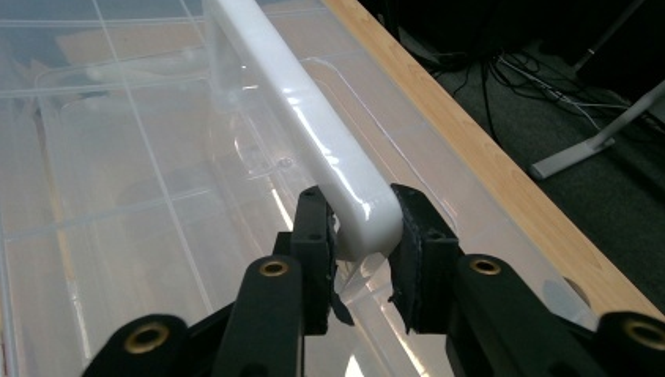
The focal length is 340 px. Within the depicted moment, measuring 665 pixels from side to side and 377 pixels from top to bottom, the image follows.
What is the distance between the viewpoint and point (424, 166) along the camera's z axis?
0.400 metres

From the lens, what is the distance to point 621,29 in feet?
5.002

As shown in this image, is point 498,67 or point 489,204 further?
point 498,67

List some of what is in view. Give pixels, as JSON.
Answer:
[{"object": "white bar", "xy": [312, 131]}]

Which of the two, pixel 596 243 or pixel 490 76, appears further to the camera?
pixel 490 76

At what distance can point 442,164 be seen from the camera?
16.02 inches

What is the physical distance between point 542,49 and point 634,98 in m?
0.482

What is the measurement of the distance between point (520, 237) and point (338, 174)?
0.348 metres

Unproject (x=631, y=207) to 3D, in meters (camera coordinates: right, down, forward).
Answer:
(1.158, 0.073, 1.320)

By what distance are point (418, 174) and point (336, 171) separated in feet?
1.025

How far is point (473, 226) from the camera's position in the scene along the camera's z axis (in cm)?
36.8

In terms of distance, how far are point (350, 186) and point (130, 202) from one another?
11.62 inches

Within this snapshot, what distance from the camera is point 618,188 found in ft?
4.477

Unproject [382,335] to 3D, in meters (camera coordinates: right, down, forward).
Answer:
(0.042, 0.125, 0.291)

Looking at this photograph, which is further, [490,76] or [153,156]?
[490,76]

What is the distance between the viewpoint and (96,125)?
0.339 metres

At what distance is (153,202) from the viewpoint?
32.1cm

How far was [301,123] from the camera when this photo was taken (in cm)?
10.8
